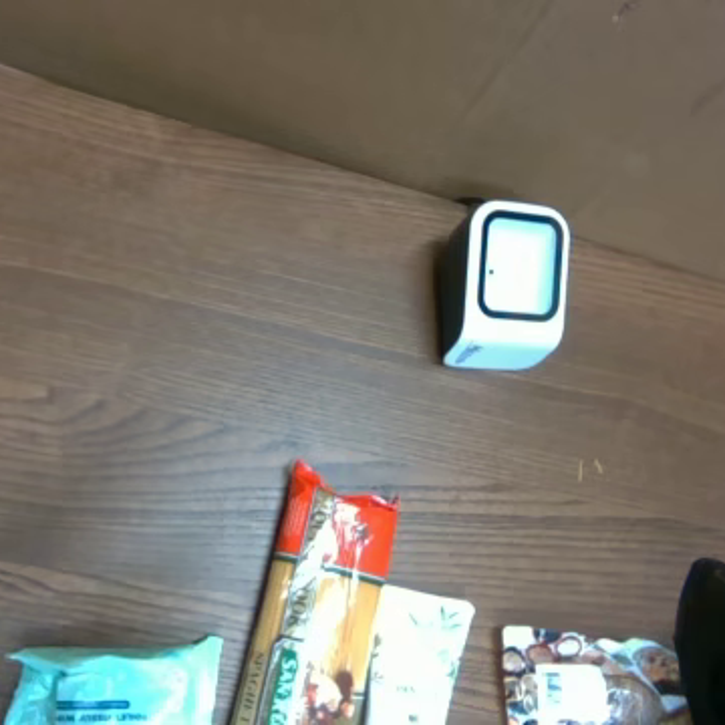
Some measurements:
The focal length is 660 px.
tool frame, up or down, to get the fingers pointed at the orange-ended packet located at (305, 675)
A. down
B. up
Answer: A. down
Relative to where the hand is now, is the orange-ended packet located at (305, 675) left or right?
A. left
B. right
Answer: A. left
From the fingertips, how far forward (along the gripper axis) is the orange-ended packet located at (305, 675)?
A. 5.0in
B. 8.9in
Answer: B. 8.9in
